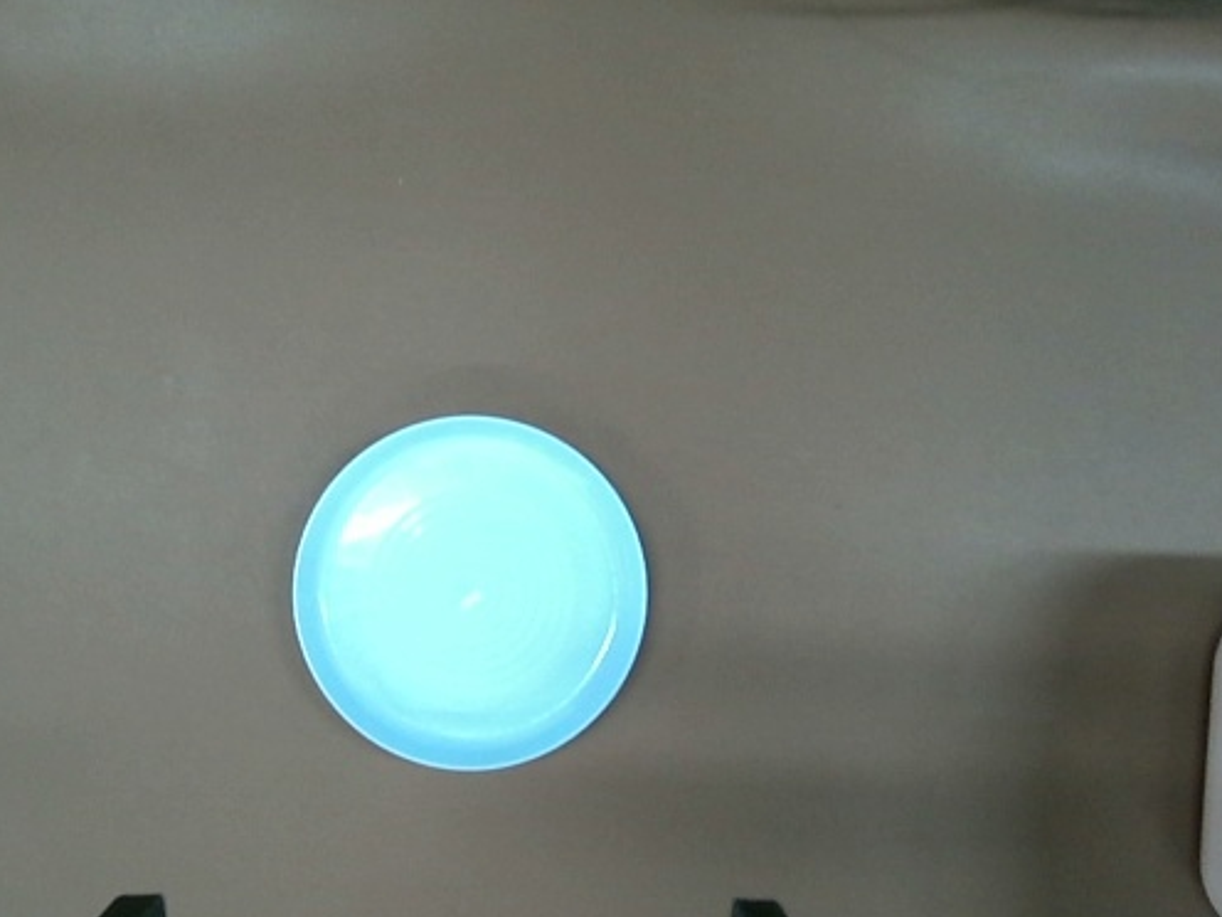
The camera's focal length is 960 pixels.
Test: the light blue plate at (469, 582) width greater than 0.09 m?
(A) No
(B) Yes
B
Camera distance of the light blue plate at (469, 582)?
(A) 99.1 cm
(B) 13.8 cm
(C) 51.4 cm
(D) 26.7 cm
C
